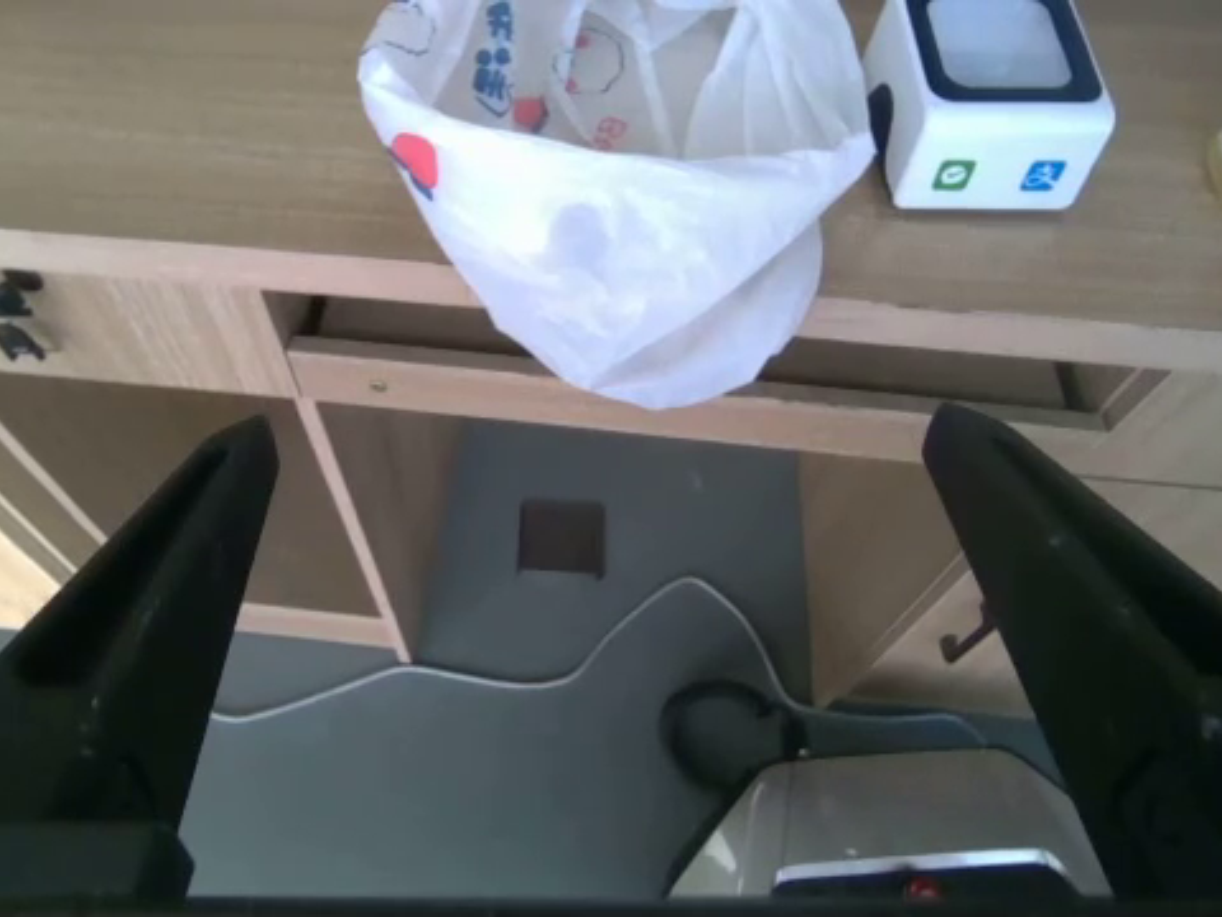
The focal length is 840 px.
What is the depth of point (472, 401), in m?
0.544
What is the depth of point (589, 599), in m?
1.083
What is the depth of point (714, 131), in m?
0.469
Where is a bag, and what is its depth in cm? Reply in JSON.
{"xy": [594, 207], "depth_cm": 33.8}
